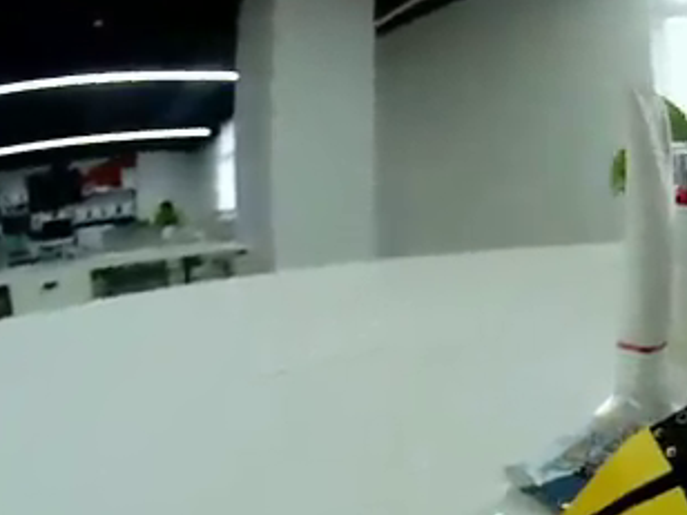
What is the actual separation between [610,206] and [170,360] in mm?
2590

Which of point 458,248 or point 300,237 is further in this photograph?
point 458,248

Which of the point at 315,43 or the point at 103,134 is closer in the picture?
the point at 315,43

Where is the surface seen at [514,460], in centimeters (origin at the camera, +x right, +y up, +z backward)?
(7.6, -9.2, -19.1)

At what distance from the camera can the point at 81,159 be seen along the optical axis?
186.38 inches

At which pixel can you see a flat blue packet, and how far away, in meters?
[560,467], 0.170 meters

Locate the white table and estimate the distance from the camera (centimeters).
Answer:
(110,426), 25.5 centimeters

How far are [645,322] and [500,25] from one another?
128.65 inches

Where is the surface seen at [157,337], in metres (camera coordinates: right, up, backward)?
(-0.200, -0.079, -0.473)

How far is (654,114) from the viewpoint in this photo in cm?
21.7

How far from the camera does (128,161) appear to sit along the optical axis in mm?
4909

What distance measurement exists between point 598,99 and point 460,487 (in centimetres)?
278.4

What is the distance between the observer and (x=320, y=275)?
0.862 m

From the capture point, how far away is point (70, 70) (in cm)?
382.0

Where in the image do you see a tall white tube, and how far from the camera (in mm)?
[645,248], 226 mm

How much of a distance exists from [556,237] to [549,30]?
1.359m

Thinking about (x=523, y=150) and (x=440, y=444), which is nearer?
(x=440, y=444)

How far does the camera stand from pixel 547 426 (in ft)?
0.715

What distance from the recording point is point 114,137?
4.873 m

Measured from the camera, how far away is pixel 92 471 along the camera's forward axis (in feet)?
0.657
